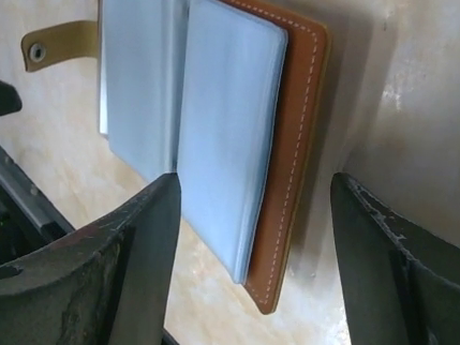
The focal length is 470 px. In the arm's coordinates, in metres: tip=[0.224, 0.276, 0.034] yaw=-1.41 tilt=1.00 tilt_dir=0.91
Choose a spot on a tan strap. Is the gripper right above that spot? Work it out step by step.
Tan strap: pixel (64, 41)
Where the gripper would land: (260, 181)
Offset right in the picture ≈ -0.144 m
Offset up in the picture ≈ 0.039 m
Picture right, in the arm's axes = (cos(yaw), sin(yaw)) = (cos(-1.41), sin(-1.41)) = (0.160, -0.987)
Picture up, in the arm's axes = (-sin(yaw), cos(yaw)) = (0.987, 0.160)
Move = offset right × picture right + offset up × picture up = -0.144 × (0.160, -0.987) + 0.039 × (0.987, 0.160) = (0.015, 0.148) m
Target = tip + move = (0.224, 0.276) + (0.015, 0.148) = (0.239, 0.424) m
Distance to move = √(0.015² + 0.148²) = 0.149 m
Lined up (within 0.02 m)? 0.149 ≥ 0.02, so no
